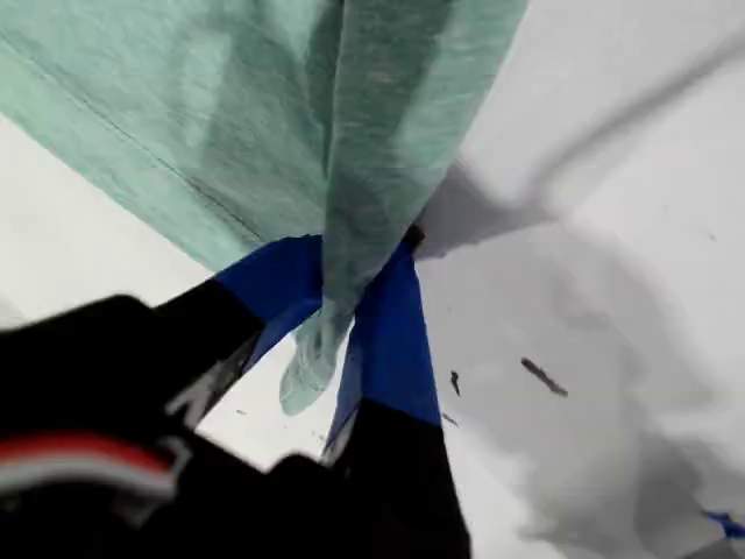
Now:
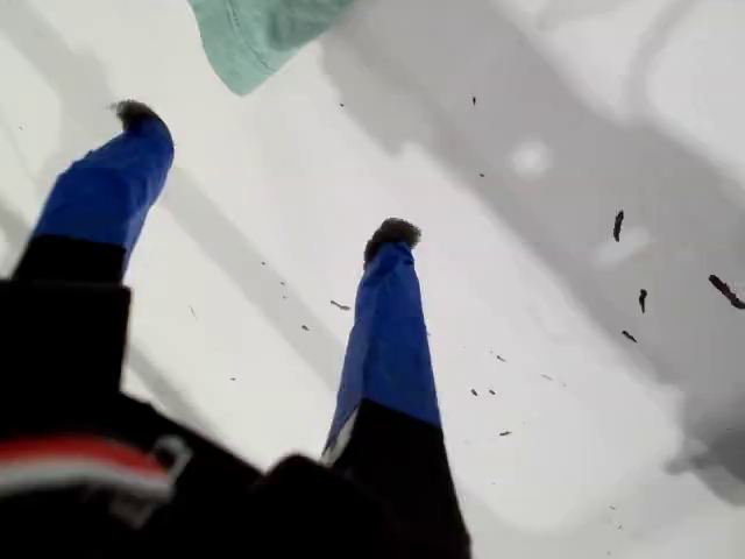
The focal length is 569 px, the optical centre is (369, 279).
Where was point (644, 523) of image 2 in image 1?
out of view
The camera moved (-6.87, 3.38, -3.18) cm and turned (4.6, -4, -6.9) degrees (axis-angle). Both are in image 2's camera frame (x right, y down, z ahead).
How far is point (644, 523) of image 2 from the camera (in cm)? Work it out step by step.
In image 1: out of view, so can't triangulate
Depth ≈ 26.0 cm
